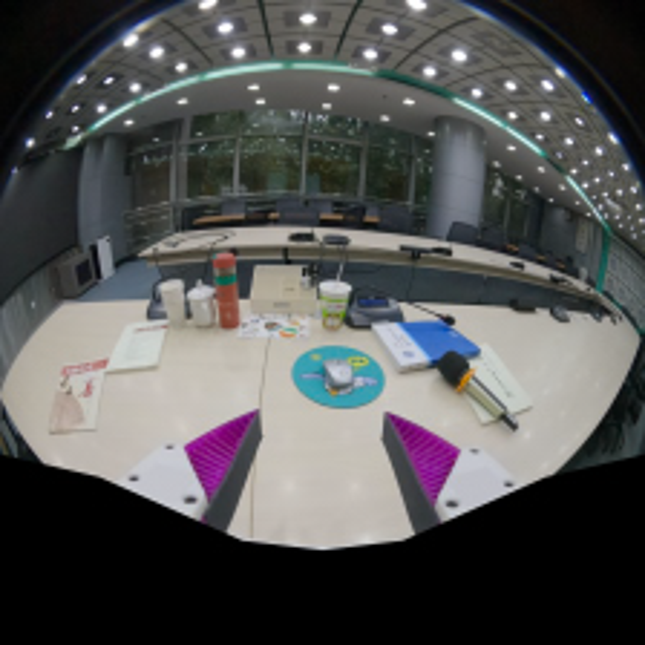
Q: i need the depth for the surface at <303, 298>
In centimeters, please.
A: About 83.0cm from the camera.
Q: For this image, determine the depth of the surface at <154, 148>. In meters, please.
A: Roughly 3.336m from the viewpoint.
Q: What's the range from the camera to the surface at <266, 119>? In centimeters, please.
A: I'd estimate 381.9cm.
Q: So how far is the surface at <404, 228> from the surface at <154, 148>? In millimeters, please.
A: About 5319mm apart.
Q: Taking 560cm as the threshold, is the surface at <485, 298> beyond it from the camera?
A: No.
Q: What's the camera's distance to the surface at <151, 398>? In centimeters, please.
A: 45.0cm, roughly.
